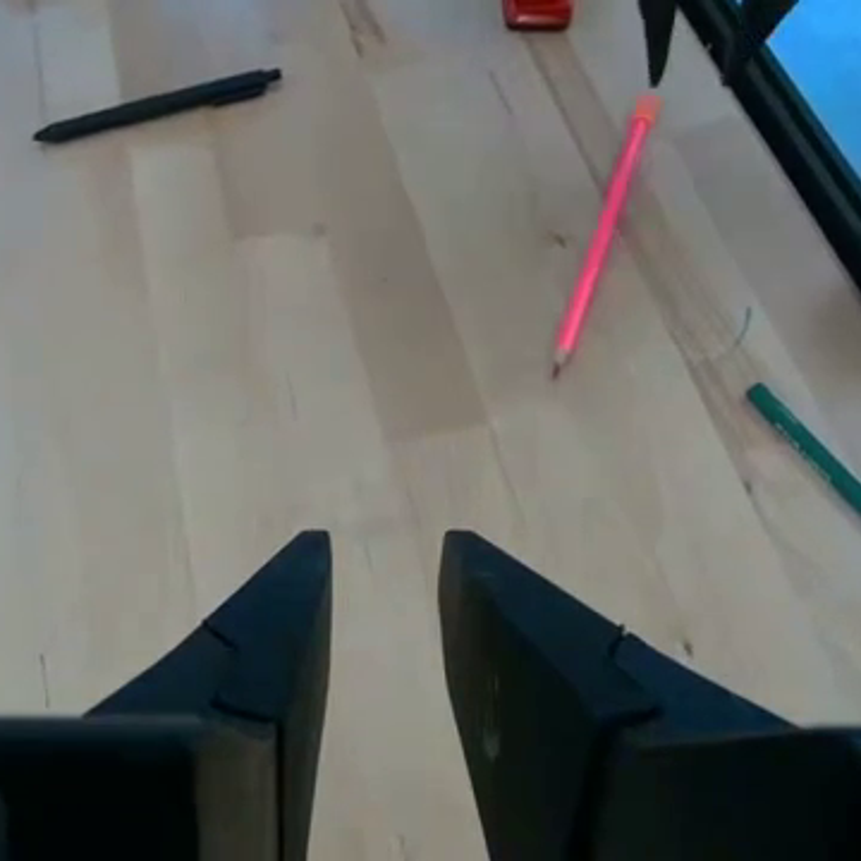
the black pen at pixel <240, 87> along-axis offset from the gripper tips ... 38.7 centimeters
the black pen at pixel <240, 87> offset left or right of the fingertips ... 5.6 centimeters left
the black pen at pixel <240, 87> offset above or below gripper aim (wrist camera) ... 9.4 centimeters up
